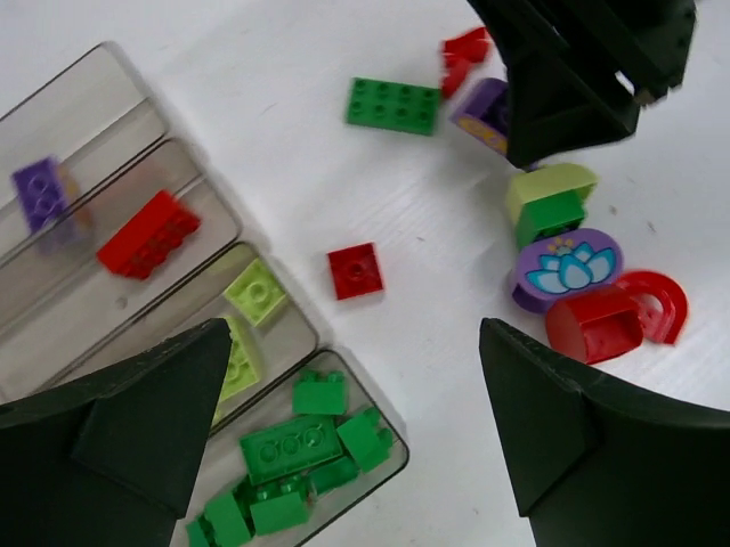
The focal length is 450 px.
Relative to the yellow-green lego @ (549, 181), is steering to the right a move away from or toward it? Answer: toward
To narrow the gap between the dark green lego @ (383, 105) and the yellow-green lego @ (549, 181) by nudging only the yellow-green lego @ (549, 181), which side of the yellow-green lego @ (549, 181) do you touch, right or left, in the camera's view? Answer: right
